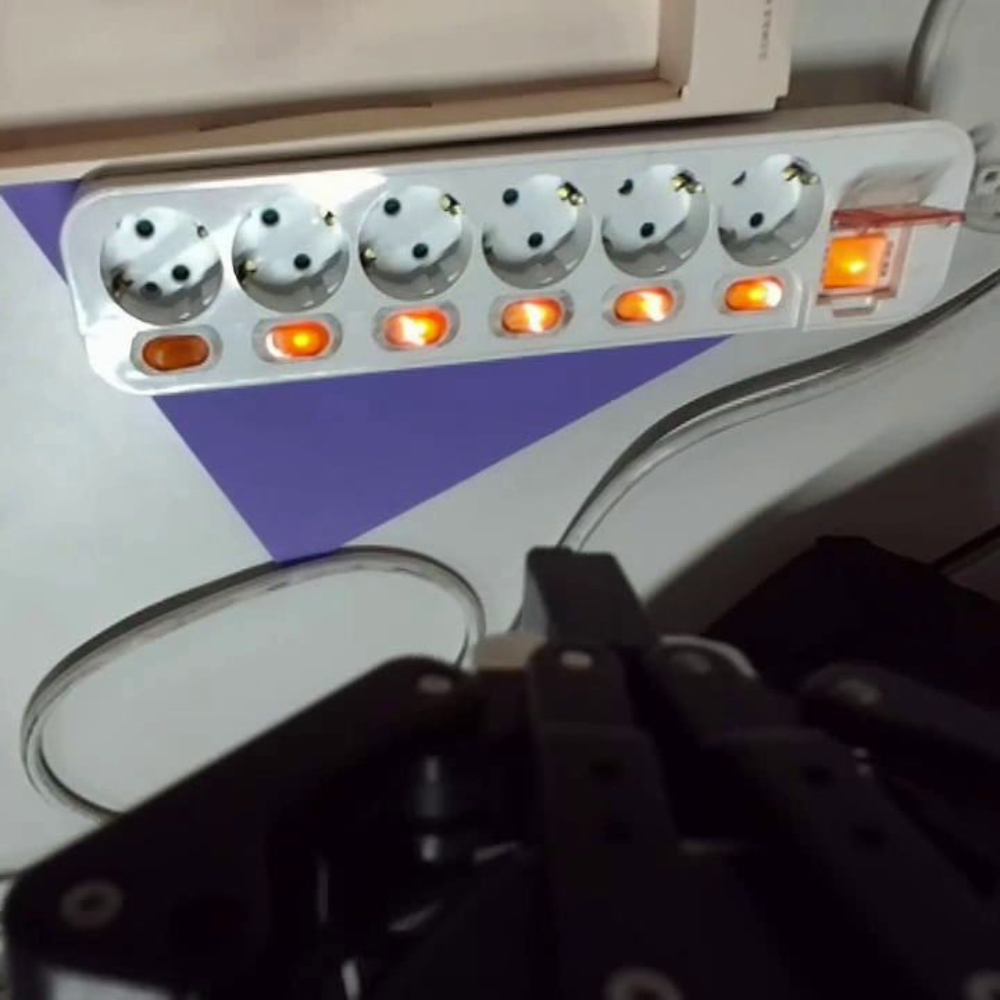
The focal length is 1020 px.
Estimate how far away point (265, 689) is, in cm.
48.3
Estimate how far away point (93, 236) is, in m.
0.32
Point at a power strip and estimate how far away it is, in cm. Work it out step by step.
Position in the image: (317, 268)
Edge pixels: (71, 289), (958, 209)
Size in pixels = √((958 − 71)² + (289 − 209)²) = 891 px
Actual size ≈ 30.6 cm
Depth = focal length × actual size ÷ size in pixels = 1020 × 30.6 ÷ 891 = 35.0 cm
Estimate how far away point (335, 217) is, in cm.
33.5
